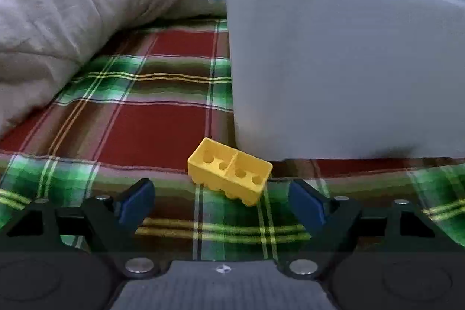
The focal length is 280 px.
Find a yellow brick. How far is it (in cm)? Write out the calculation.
Pixel: (217, 165)
Opposite edges: (190, 156), (264, 186)
Span in the image = √((264 − 190)² + (186 − 156)²) = 80 px
True span ≈ 4.9 cm
Distance = focal length × true span ÷ span in the image = 280 × 4.9 ÷ 80 = 17.1 cm
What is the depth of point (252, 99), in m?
0.166
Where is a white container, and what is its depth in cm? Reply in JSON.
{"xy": [360, 53], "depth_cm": 13.0}
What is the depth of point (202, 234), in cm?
15.5
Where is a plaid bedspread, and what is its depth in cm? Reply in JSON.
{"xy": [139, 109], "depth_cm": 24.4}
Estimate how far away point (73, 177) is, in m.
0.184
